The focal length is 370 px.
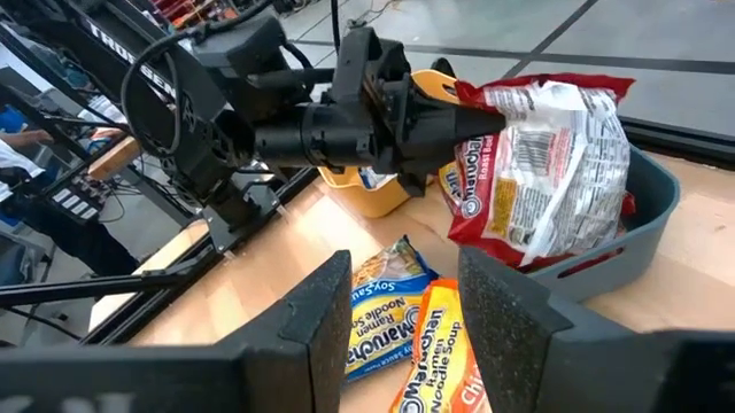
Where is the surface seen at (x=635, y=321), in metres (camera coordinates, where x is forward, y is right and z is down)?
(0.279, 0.202, 0.088)

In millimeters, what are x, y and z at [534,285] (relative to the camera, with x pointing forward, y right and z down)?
(79, 35, 17)

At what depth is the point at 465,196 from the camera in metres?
0.26

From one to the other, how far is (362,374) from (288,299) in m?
0.29

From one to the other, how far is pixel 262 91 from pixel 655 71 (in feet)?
6.28

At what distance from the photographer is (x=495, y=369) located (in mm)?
80

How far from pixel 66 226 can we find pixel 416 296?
1981mm

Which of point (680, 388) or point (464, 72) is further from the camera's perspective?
point (464, 72)

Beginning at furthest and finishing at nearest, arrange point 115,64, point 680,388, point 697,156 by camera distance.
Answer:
point 115,64 > point 697,156 > point 680,388

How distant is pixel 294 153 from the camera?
306 mm

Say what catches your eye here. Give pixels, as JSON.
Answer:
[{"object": "grey bin", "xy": [655, 207]}]

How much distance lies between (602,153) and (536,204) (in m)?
0.05

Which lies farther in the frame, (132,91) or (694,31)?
(694,31)

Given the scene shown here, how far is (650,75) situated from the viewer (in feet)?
5.20

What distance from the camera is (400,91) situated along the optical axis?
26.1 cm

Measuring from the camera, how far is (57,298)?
534 mm

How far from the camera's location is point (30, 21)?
0.34m

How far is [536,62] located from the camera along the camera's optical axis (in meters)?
2.04
